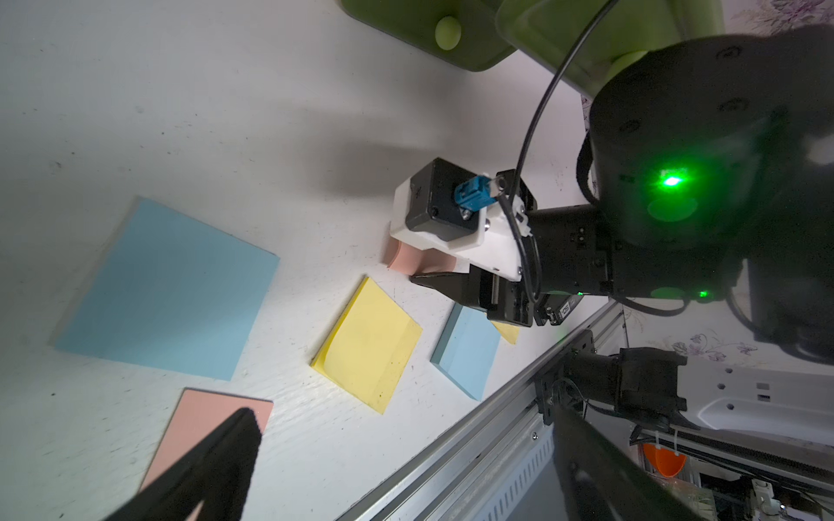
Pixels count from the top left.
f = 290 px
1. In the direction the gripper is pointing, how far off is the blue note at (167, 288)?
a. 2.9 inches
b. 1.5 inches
a
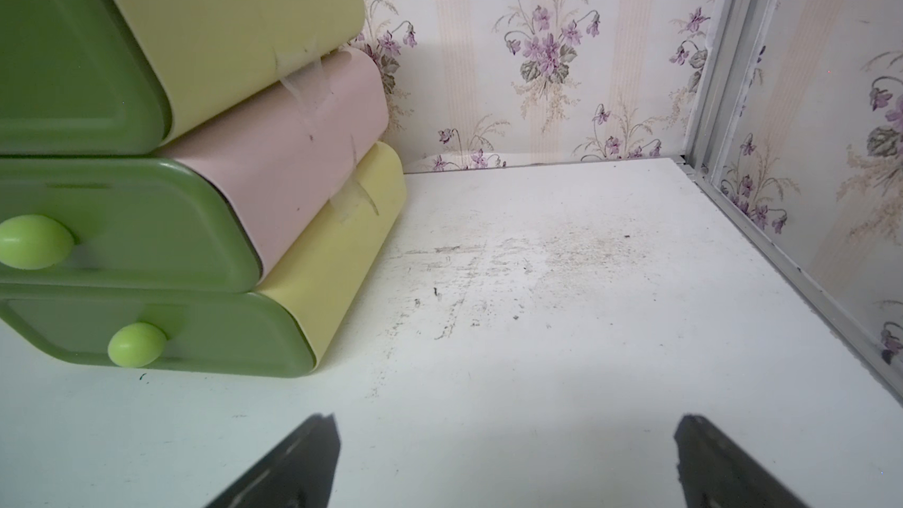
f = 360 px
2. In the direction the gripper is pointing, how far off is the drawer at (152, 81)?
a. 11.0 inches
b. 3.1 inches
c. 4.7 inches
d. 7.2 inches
b
